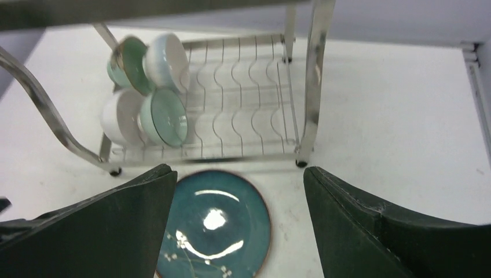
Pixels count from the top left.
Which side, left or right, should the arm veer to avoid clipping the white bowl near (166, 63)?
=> right
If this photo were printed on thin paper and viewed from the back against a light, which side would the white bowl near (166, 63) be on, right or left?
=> right
